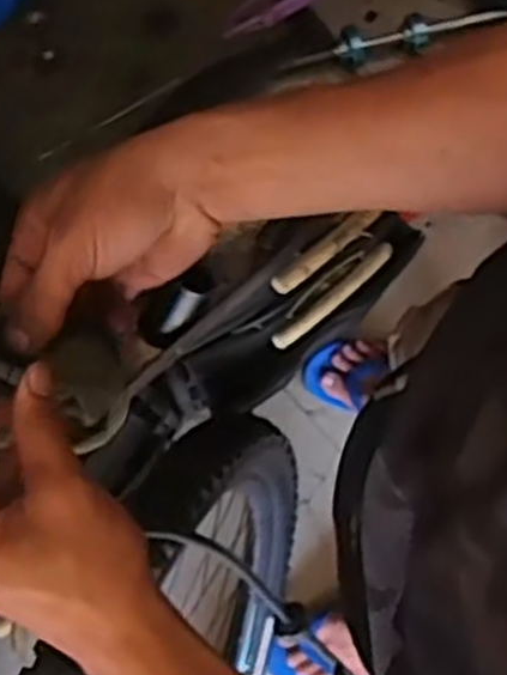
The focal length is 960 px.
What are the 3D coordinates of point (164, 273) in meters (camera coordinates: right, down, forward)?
(-0.047, -0.035, 0.503)

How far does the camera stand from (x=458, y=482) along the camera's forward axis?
0.44 metres

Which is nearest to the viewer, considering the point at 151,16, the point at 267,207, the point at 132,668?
the point at 132,668

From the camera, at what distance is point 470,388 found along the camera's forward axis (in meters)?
0.46

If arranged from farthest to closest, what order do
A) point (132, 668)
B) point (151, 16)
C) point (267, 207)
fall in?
point (151, 16) → point (267, 207) → point (132, 668)

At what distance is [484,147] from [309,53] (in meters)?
0.20

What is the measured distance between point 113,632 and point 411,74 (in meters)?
0.28

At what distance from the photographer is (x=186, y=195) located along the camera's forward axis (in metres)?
0.44

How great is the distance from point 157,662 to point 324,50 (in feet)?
1.22

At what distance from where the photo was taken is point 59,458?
41.6 cm

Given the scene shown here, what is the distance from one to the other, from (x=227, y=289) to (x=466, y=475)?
19.2cm

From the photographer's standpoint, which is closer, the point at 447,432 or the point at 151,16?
the point at 447,432

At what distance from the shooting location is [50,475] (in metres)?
0.41

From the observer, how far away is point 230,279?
572mm

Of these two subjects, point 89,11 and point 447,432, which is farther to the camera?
point 89,11

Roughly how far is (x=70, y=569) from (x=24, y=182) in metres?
0.26

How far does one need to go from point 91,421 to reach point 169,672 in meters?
0.15

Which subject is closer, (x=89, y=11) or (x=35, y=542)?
(x=35, y=542)

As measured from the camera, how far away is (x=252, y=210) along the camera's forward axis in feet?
1.49

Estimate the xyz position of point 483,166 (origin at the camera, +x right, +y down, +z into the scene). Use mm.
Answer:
(102, -77, 427)

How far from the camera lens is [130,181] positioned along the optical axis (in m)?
0.43

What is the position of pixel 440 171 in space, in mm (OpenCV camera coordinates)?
(84, -75, 430)

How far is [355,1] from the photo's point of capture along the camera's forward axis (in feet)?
2.04
